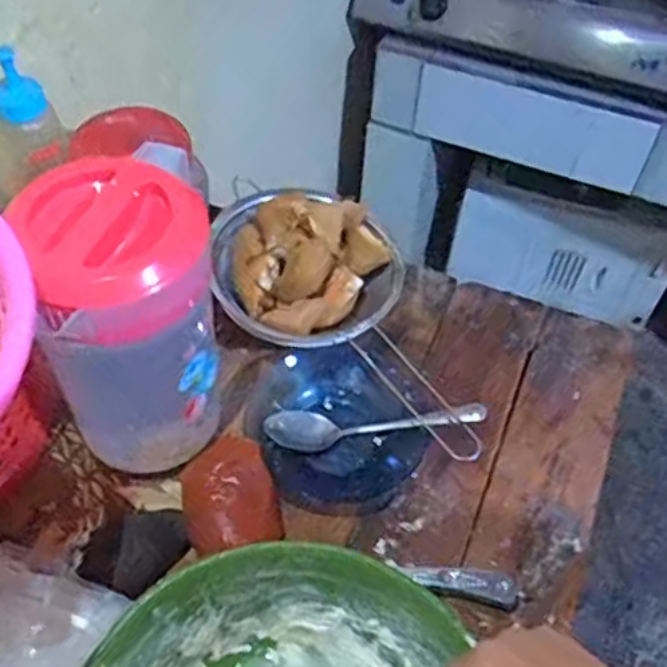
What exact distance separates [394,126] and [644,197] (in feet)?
1.604

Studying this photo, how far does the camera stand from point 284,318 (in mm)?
667

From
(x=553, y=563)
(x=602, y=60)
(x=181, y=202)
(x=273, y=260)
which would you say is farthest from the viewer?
(x=602, y=60)

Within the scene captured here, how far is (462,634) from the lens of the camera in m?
0.438

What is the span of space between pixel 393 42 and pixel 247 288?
0.941 metres

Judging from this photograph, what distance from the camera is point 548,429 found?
66.1cm

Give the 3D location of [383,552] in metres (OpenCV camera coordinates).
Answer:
(0.038, 0.167, 0.582)

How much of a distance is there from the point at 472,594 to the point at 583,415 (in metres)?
0.203

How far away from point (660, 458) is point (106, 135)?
1.346 meters

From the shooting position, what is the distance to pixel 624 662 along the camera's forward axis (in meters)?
1.313

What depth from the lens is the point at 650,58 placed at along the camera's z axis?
1264 mm

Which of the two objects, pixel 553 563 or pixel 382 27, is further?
pixel 382 27

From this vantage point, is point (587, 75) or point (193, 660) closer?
point (193, 660)

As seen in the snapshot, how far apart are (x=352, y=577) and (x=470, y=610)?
131 millimetres

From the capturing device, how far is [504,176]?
1.571 meters

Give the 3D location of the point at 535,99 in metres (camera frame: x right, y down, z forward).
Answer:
(0.354, -0.411, 1.376)

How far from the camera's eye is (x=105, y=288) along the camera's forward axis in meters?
0.446

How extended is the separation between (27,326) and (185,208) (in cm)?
16.1

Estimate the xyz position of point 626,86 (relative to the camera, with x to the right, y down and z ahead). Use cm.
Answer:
(48.2, -40.7, 129.6)

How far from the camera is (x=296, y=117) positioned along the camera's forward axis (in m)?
1.677

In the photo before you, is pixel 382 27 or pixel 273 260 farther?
pixel 382 27

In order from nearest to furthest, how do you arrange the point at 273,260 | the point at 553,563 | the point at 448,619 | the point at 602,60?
the point at 448,619 < the point at 553,563 < the point at 273,260 < the point at 602,60

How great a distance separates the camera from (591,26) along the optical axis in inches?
51.31
